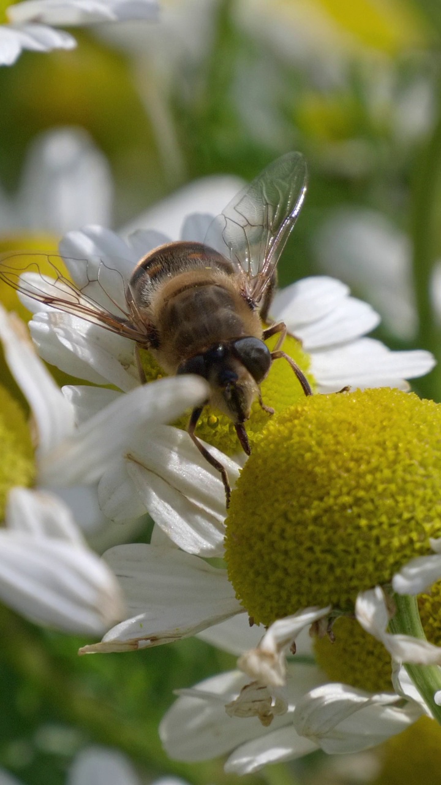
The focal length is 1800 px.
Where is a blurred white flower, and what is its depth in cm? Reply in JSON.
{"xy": [267, 721], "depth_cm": 8.9}
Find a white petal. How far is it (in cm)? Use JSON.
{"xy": [119, 429], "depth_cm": 8.2}
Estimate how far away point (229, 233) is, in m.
0.11
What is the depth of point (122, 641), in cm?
9.1
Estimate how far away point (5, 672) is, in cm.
12.3
